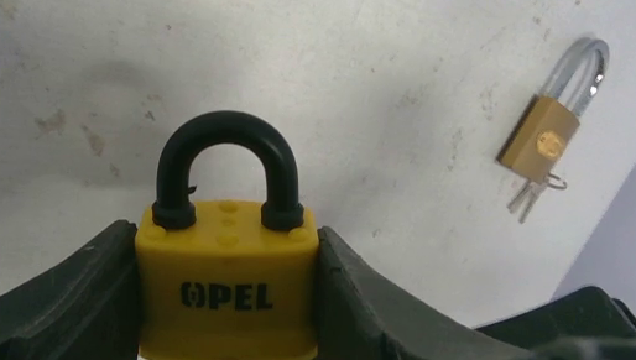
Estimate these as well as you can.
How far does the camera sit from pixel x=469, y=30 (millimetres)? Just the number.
278

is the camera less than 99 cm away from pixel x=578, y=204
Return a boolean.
True

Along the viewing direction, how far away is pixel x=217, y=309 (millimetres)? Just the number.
122

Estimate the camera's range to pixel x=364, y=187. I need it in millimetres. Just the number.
284

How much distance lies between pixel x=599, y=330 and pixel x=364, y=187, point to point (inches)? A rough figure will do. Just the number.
5

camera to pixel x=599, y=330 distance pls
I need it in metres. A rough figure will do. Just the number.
0.16

